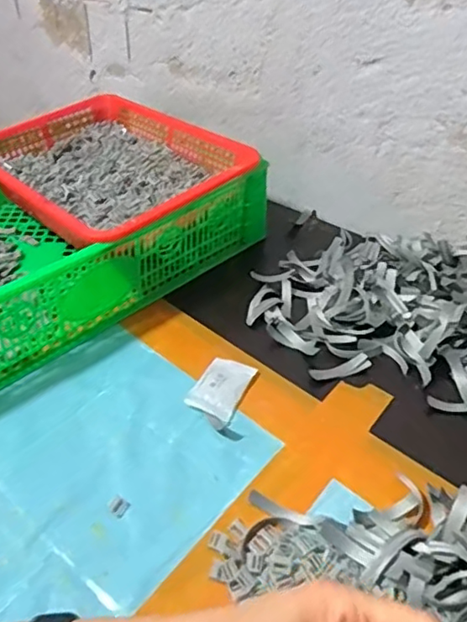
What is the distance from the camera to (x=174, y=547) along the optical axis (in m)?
0.403

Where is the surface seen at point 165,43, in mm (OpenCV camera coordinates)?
(-93, -373, 763)

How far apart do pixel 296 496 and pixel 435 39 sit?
0.430 m

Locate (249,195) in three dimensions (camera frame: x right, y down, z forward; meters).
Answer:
(0.018, -0.132, 0.649)

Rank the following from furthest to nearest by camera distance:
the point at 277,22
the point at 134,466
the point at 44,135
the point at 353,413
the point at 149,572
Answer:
the point at 44,135, the point at 277,22, the point at 353,413, the point at 134,466, the point at 149,572

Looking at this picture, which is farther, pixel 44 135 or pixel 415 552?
pixel 44 135

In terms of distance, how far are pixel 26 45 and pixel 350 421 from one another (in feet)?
2.958

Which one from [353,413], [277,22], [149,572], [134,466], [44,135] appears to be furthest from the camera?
[44,135]

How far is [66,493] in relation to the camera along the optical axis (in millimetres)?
429

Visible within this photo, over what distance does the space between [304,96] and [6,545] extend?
1.779ft

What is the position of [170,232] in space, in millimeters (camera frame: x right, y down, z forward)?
(-64, -79, 579)

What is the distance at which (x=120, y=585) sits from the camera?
385mm

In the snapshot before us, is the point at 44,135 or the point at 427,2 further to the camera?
the point at 44,135

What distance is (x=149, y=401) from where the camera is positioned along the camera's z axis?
0.501 meters

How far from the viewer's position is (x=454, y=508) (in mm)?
417

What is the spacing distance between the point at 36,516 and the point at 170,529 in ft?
0.309

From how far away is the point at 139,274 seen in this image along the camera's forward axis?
57.5cm

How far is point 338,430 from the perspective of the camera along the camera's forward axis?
0.487 meters

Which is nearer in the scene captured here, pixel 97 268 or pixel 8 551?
pixel 8 551

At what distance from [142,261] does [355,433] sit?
0.250m

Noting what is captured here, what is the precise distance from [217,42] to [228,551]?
57.9cm

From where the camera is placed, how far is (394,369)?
538mm

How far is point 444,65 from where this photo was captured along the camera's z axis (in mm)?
554
